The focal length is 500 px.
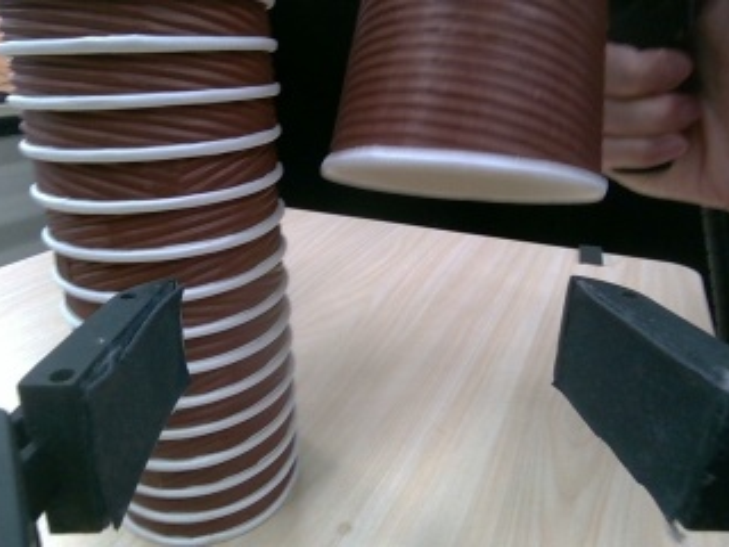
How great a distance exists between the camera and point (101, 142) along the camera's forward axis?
5.30 inches

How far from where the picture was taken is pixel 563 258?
1.630ft

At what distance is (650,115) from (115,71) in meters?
0.20

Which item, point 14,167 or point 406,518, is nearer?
point 406,518

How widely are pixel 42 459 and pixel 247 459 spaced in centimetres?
14.1

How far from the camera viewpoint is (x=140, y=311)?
8.2cm

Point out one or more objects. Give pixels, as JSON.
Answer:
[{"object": "cup", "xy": [472, 92]}]

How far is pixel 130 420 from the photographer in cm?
7.4

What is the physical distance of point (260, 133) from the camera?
0.16 meters

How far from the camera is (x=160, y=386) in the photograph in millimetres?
86

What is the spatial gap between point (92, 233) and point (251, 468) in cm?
11.2

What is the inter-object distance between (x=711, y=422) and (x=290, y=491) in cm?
19.4

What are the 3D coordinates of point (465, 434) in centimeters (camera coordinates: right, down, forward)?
(5.3, 8.5, 26.5)

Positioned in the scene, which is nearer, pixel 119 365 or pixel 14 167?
pixel 119 365

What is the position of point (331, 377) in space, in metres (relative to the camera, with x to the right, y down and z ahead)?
(-0.021, 0.065, 0.309)

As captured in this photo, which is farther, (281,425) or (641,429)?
(281,425)

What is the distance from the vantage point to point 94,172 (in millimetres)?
138

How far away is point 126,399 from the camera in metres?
0.07
